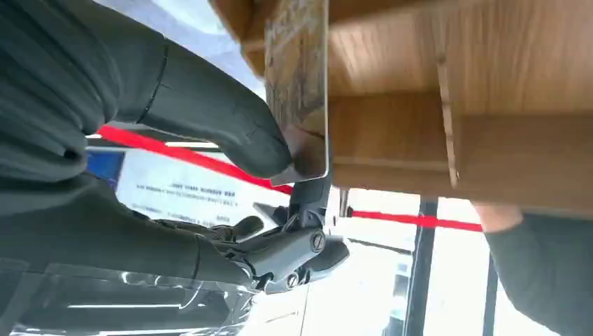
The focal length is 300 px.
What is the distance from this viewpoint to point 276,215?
132.1 cm

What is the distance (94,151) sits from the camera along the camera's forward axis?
19.285 feet

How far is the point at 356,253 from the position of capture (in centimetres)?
389.9
